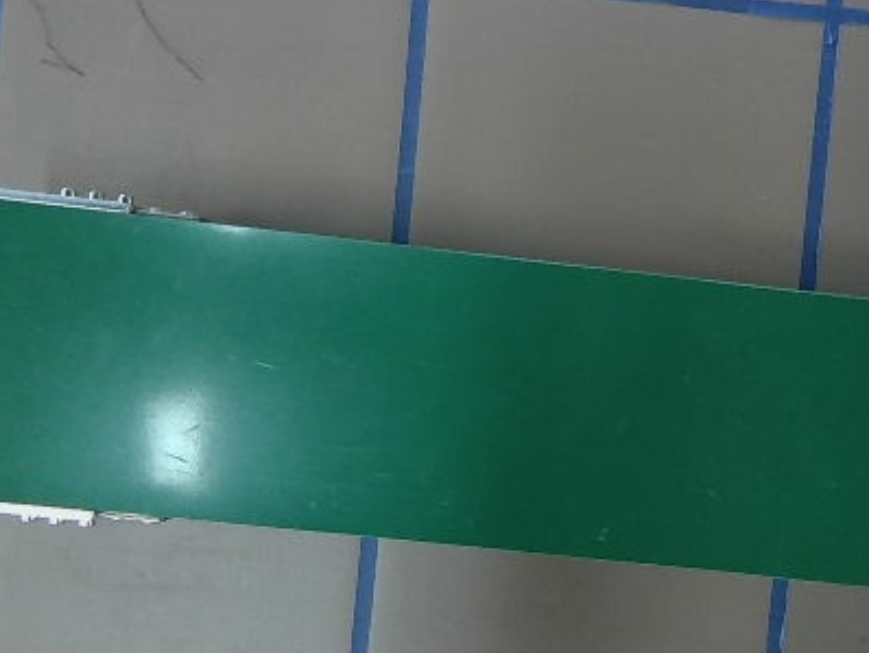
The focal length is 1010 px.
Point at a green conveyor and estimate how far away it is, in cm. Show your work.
Location: (158, 367)
Edges: (568, 554), (593, 269)
Span in the image = √((593 - 568)² + (554 - 269)²) = 286 px
Real span ≈ 14.6 cm
Depth = focal length × real span / span in the image = 1010 × 14.6 / 286 = 51.6 cm
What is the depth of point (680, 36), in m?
0.598
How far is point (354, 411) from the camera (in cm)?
51.2
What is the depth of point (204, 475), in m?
0.507
